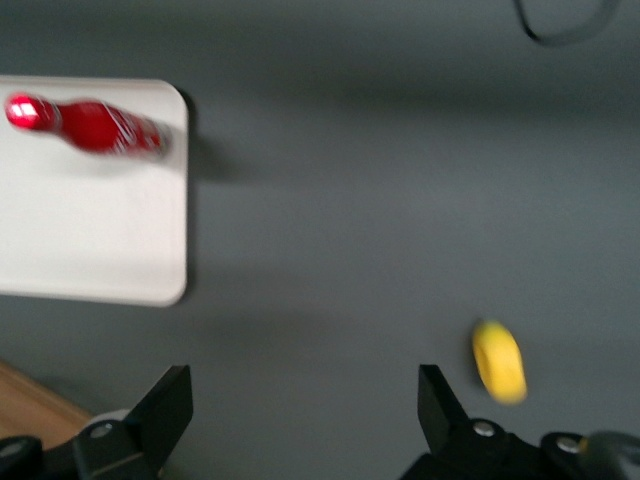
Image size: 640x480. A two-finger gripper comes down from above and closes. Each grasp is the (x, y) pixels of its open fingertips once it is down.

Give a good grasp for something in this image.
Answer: [[470, 363], [523, 357]]

